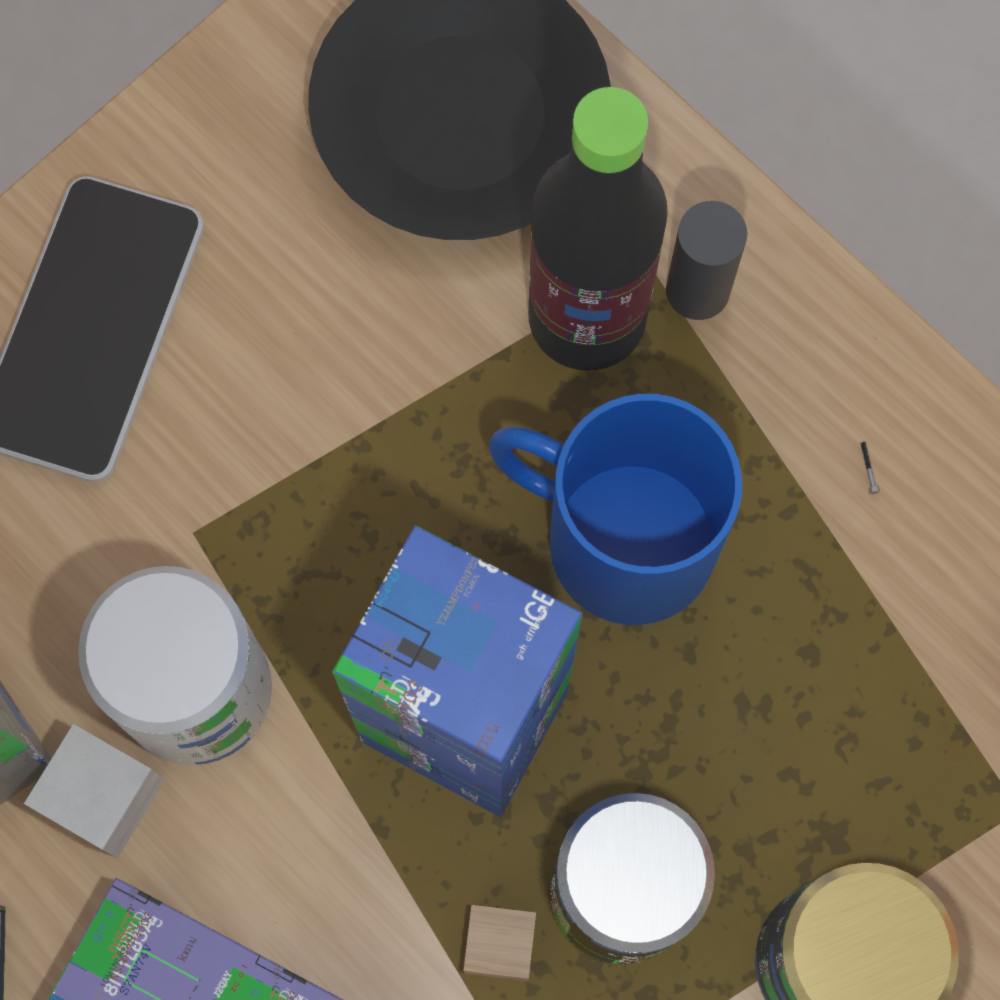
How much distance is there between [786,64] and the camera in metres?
1.951

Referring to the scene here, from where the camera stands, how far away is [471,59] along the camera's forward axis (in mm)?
1125

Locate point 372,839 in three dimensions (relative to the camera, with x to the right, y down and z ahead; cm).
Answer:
(-6.0, 16.1, 102.8)

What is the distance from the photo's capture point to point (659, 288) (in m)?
1.098

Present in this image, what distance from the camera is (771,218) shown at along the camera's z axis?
1.107m

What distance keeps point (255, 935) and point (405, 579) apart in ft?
0.806

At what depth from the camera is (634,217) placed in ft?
3.050

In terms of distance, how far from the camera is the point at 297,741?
1.039 meters

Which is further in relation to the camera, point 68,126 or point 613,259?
point 68,126

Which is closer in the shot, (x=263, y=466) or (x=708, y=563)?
(x=708, y=563)

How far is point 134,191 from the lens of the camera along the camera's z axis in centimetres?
110.2

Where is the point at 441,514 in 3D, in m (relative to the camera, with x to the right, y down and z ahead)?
(-0.029, 0.007, 1.068)

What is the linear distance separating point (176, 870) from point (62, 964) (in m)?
0.068

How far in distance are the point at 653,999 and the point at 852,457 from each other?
28.2 centimetres

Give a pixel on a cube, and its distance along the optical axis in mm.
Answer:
(95, 791), 991 mm

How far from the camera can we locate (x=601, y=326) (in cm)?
102.2

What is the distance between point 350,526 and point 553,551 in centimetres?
10.4

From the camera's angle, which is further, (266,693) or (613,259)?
(266,693)

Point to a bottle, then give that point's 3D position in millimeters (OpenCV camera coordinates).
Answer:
(596,237), at (42, -113, 934)
